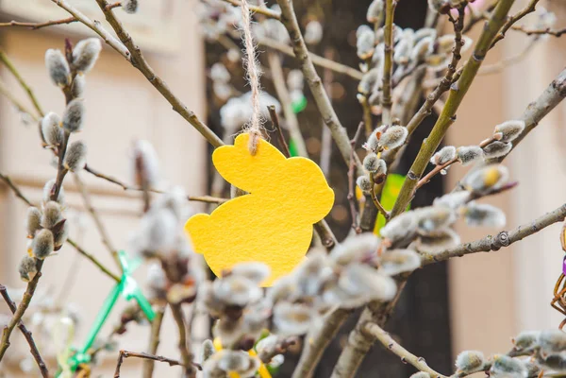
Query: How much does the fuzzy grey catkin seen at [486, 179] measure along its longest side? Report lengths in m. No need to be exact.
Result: 0.02 m
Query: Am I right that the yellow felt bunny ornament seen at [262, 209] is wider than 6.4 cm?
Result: yes
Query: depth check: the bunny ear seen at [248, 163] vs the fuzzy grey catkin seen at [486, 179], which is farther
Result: the bunny ear
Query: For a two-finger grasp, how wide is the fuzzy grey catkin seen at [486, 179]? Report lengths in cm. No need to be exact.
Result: 1 cm
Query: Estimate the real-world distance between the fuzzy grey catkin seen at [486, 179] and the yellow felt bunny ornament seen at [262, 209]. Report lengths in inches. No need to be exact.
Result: 6 in
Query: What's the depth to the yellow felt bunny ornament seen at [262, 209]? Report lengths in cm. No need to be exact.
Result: 50 cm
